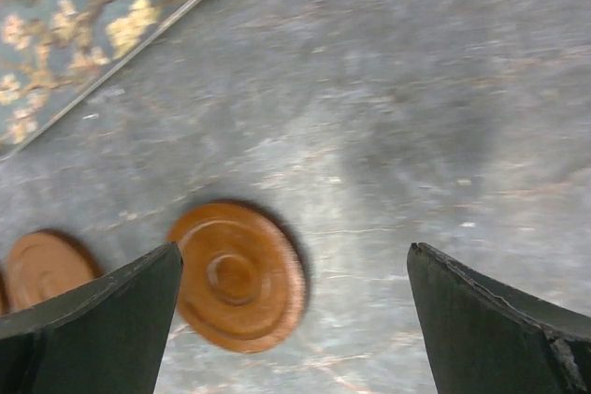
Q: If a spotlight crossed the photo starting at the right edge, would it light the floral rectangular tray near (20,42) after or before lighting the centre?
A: after
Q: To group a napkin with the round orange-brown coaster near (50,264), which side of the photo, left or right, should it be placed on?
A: left
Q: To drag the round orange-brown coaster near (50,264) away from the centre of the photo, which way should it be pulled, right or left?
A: left
